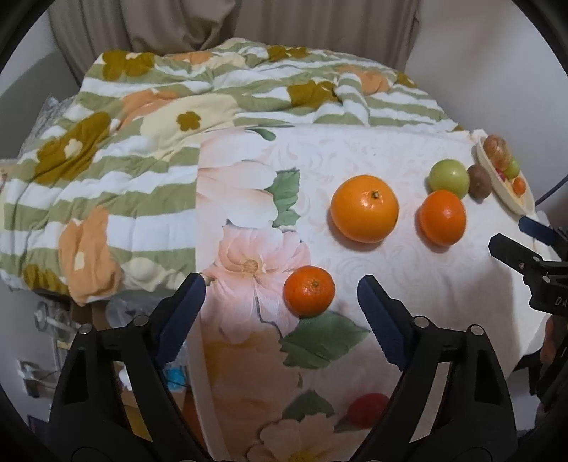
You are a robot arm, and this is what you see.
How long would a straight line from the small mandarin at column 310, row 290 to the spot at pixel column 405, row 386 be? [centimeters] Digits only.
9.8
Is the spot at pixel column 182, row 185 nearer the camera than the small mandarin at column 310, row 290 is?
No
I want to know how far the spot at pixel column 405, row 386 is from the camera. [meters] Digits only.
0.040
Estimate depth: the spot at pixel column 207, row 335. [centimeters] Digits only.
13.6
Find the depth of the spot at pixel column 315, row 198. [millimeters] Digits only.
208
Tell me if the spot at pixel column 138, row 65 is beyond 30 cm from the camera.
Yes
